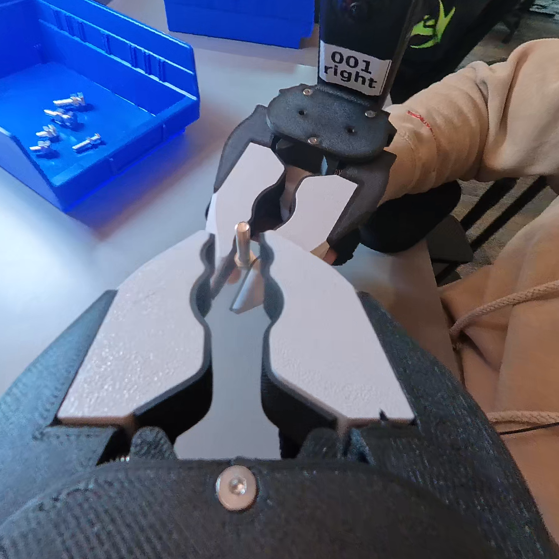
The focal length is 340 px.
the bolt at [242, 241] depth value (cm): 14
farther from lens, the spot at [71, 40] or the spot at [311, 230]: spot at [71, 40]
line length the bolt at [242, 241] to the spot at [484, 92] (cm): 36
the spot at [99, 552] vs the spot at [36, 218] nearer: spot at [99, 552]
viewer distance to the spot at [256, 49] (cm): 63
the spot at [484, 92] z distance from camera (cm): 36
